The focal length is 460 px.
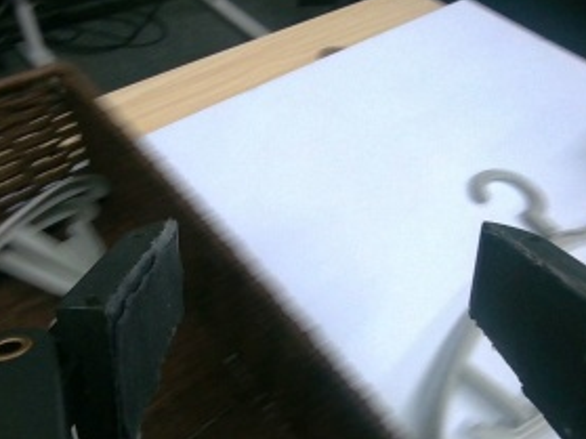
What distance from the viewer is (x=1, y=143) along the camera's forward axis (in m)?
0.266

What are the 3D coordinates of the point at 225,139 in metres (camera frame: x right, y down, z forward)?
(-0.062, -0.073, 0.417)

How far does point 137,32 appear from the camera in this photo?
1722 millimetres

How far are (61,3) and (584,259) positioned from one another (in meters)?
2.027

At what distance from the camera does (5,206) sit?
29.4 cm

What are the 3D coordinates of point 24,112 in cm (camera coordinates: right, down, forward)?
(-15.7, -6.3, 26.4)

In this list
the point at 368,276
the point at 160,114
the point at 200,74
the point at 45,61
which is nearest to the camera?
the point at 368,276

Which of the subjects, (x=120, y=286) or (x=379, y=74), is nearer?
(x=120, y=286)

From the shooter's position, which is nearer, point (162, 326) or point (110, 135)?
point (162, 326)

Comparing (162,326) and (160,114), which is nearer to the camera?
(162,326)

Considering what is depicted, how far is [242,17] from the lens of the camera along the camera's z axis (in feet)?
5.971

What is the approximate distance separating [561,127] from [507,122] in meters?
0.062

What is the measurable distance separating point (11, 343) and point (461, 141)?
1.488 ft

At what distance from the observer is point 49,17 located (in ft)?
5.633

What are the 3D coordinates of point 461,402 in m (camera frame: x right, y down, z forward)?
(0.107, 0.117, 0.290)

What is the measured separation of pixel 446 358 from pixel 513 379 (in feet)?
0.153

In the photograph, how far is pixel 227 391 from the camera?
0.269 meters

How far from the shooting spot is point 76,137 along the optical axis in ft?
0.979

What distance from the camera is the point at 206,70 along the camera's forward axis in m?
0.516

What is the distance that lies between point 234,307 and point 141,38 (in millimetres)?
1731

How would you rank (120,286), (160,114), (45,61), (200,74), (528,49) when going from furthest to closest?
(45,61)
(528,49)
(200,74)
(160,114)
(120,286)

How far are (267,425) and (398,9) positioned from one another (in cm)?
60.2

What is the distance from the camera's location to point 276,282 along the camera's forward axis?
0.329 metres
